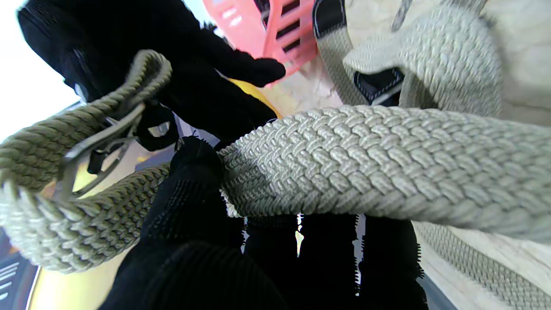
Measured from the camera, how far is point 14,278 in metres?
0.471

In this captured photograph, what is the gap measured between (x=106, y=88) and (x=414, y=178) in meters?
0.126

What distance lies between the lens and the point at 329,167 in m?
0.072

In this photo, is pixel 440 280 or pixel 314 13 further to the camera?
pixel 440 280

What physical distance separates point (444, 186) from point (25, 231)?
0.124 metres

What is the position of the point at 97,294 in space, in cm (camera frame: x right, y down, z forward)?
(-30.5, 23.3, 41.3)

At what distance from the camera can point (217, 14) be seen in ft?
1.410

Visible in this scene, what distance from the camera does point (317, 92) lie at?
374 mm

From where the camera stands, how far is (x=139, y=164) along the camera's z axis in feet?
2.105

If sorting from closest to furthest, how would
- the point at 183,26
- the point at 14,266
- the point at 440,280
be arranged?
the point at 183,26 < the point at 440,280 < the point at 14,266

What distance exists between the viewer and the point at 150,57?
0.393 ft

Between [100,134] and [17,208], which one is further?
[100,134]

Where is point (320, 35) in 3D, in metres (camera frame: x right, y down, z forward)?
(0.050, -0.124, 0.228)

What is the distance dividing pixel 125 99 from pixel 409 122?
4.37 inches

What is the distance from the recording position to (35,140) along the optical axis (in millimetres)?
75

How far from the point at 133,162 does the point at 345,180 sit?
2.333 ft

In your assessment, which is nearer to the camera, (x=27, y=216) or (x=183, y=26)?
(x=27, y=216)

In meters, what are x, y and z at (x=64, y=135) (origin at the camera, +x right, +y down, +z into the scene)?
(-0.073, -0.010, 0.084)

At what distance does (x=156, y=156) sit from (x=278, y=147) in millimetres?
652

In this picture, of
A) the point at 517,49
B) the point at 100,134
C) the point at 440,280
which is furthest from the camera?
the point at 440,280

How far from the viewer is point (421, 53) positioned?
10.5 cm

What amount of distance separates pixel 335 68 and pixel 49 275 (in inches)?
25.06

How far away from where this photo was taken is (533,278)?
180 mm
